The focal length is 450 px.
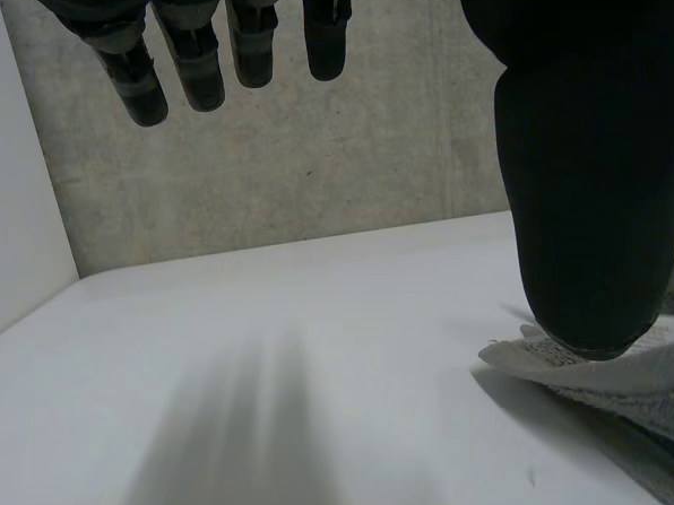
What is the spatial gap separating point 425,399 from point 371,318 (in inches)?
5.10

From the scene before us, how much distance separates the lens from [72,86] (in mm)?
600

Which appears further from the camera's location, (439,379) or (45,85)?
(45,85)

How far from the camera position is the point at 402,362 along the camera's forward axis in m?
0.305

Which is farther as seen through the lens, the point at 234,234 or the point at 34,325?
the point at 234,234

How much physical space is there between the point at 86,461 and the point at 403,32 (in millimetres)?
617

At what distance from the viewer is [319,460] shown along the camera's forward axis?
0.221 metres

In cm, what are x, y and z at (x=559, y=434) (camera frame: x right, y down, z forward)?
(11.0, 9.0, 21.8)

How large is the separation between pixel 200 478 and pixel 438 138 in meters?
0.575

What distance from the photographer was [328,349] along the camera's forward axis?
33.4cm

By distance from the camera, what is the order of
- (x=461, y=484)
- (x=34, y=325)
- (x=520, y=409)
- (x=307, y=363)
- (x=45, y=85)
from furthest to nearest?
(x=45, y=85)
(x=34, y=325)
(x=307, y=363)
(x=520, y=409)
(x=461, y=484)

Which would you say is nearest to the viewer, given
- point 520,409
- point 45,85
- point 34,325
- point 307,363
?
point 520,409

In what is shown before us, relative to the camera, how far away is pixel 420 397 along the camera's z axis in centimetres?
26.3

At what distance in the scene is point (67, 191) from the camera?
0.633 metres

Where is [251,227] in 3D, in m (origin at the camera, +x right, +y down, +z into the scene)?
(-0.128, -0.038, 0.672)

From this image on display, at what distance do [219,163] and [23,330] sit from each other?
0.320 m

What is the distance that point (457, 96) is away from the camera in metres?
0.653

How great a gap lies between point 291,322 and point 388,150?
1.197 ft

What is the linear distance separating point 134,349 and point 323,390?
18.7 cm

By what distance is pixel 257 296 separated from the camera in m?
0.470

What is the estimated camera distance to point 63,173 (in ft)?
2.055

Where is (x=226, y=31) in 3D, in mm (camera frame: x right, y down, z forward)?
(-150, -301, 599)

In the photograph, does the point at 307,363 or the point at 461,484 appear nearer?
the point at 461,484
